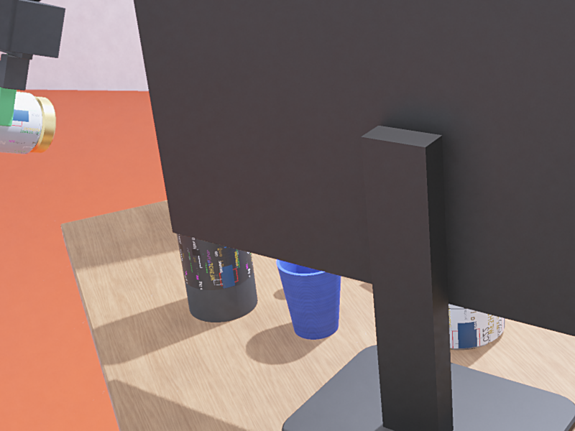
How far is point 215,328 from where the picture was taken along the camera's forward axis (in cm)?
107.3

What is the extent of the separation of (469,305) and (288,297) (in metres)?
0.261

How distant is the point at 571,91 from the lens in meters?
0.676

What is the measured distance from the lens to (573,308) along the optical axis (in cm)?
74.5

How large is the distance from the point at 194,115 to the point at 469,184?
0.270 meters

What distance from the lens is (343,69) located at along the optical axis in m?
0.781

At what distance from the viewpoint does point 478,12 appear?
693 millimetres

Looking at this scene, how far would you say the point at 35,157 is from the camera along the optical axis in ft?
13.578

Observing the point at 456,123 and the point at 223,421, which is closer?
the point at 456,123

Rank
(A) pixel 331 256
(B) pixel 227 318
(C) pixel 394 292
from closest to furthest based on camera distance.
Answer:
(C) pixel 394 292
(A) pixel 331 256
(B) pixel 227 318

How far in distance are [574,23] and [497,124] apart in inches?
3.74

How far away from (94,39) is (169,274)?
375.1cm

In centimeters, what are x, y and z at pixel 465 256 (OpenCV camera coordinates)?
(13.7, 3.2, 78.5)

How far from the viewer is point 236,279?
3.505 ft

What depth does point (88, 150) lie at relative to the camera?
415.1 cm

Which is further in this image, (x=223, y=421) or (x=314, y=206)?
(x=223, y=421)

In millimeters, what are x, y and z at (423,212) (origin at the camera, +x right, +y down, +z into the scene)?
(102, -2, 757)
